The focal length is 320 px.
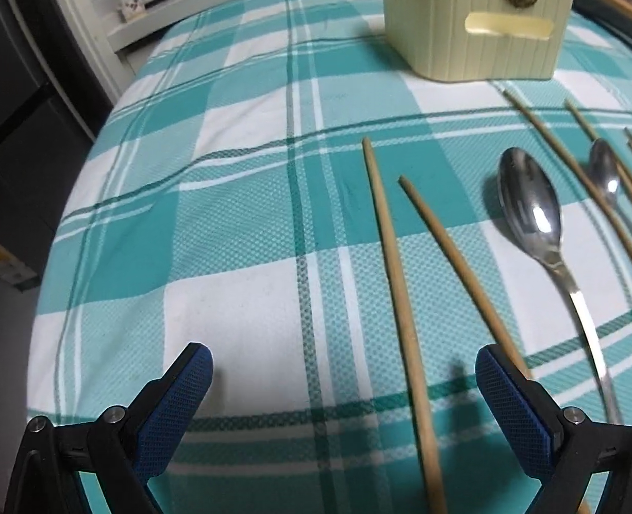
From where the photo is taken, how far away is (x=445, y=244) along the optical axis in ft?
0.488

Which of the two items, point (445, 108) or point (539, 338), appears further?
point (445, 108)

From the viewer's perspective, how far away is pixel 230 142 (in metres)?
0.223

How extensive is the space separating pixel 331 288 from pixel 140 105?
33.3 cm

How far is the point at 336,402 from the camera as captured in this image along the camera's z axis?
0.124m

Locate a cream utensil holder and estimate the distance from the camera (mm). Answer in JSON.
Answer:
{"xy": [475, 19], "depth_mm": 168}

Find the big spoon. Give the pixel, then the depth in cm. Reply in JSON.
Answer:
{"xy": [533, 209], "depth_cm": 13.2}

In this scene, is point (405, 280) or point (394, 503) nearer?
point (394, 503)

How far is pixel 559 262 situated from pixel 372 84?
19.6 centimetres

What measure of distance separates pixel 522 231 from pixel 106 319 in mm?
243

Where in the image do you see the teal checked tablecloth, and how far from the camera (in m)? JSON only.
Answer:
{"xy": [243, 235], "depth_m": 0.176}

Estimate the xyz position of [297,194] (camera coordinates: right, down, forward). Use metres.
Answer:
(-0.011, -0.037, 0.184)

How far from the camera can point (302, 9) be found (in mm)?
379

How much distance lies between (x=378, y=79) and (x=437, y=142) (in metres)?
0.093

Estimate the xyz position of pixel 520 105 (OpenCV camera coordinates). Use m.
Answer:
(0.159, -0.121, 0.192)

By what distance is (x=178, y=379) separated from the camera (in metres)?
0.090

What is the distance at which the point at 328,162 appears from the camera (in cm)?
19.3

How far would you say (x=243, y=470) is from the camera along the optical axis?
0.375ft

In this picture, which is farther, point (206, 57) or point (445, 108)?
point (206, 57)

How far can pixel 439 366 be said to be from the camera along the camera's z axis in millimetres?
123
